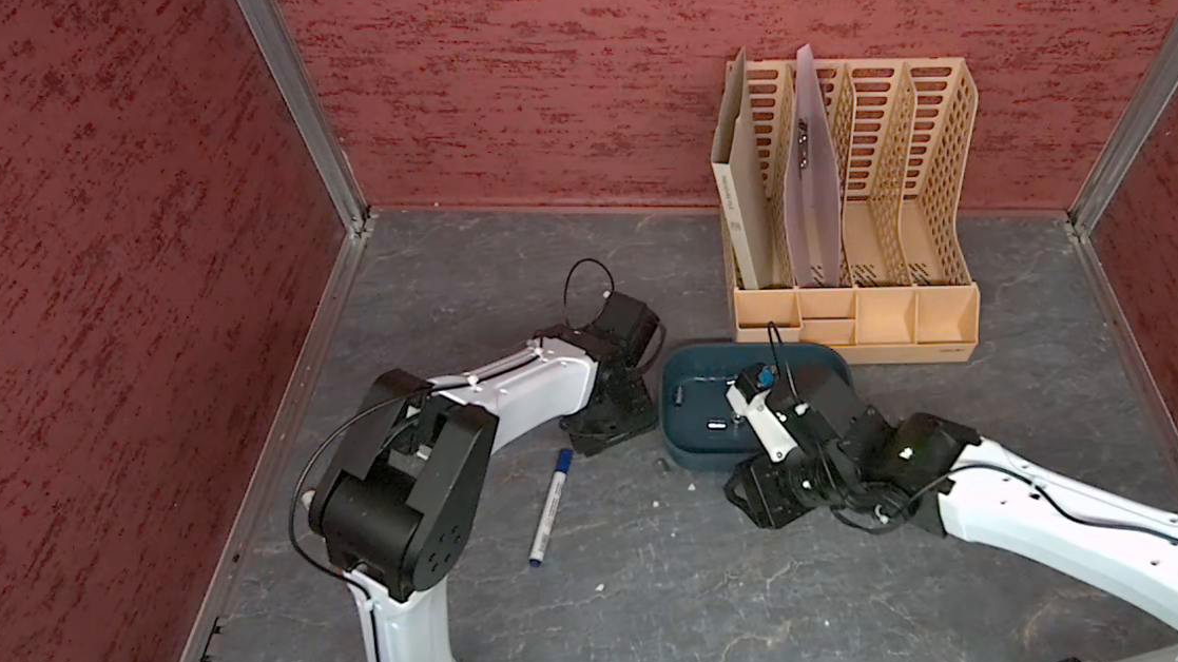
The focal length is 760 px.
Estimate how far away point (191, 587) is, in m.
0.870
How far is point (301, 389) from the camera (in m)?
1.075
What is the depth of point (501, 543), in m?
0.893
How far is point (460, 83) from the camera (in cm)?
108.0
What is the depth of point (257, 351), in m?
1.009
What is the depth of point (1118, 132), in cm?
113.4
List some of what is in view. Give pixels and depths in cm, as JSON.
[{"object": "pale pink paper sheet", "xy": [811, 226], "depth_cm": 121.2}, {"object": "wooden file organizer rack", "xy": [908, 293], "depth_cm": 103.2}]
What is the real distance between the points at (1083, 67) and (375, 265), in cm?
106.7
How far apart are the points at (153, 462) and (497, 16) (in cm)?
65.1
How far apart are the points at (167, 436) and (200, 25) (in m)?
0.469
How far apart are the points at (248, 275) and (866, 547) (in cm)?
84.4
